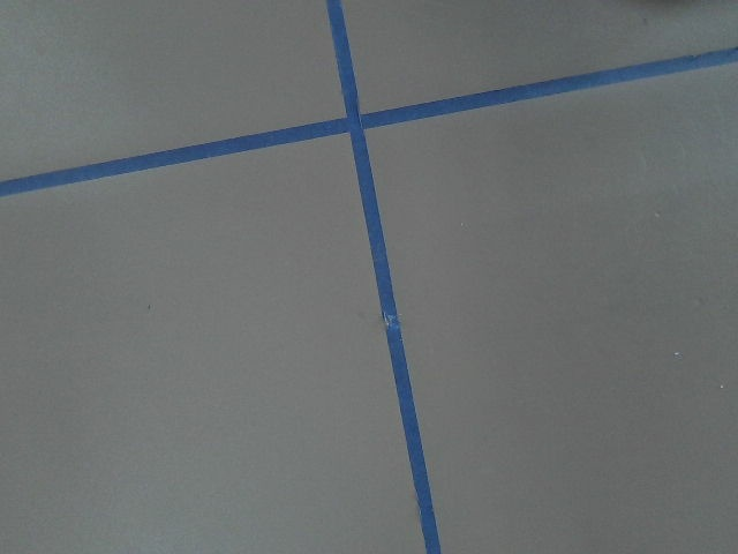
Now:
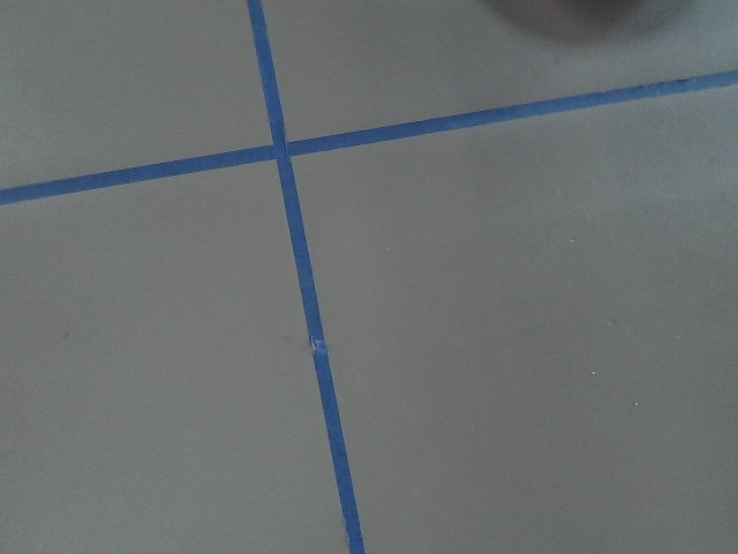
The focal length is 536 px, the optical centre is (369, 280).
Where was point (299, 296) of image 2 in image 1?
[372, 270]
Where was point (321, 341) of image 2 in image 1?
[394, 316]
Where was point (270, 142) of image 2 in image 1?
[343, 115]
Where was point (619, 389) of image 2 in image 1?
[705, 371]
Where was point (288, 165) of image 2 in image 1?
[362, 138]
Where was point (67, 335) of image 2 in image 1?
[149, 306]
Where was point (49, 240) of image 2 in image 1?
[131, 215]
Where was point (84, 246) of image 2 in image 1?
[164, 220]
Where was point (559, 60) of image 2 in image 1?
[648, 22]
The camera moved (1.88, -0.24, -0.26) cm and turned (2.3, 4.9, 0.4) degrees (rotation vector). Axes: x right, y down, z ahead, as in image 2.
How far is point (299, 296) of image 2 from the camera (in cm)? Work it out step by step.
Match in image 1: (372, 270)
Lens distortion: small
With the camera's turn undone = (372, 270) rotated by (-2.3, -4.9, -0.4) degrees = (326, 292)
Parallax in x = 326 - 299 = 27 px
Pixels from centre = 326 - 369 = -43 px
Depth = (focal length * move right - pixels from centre * move ahead) / parallax = (536 * 1.88 - (-43) * (-0.26)) / 27 = (1007.68 - 11.18) / 27 = 996.5 / 27 = 36.9 cm
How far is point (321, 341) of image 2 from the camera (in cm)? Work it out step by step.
Match in image 1: (394, 316)
Lens distortion: small
With the camera's turn undone = (394, 316) rotated by (-2.3, -4.9, -0.4) degrees = (348, 338)
Parallax in x = 348 - 321 = 27 px
Pixels from centre = 348 - 369 = -21 px
Depth = (focal length * move right - pixels from centre * move ahead) / parallax = (536 * 1.88 - (-21) * (-0.26)) / 27 = (1007.68 - 5.46) / 27 = 1002.22 / 27 = 37.1 cm
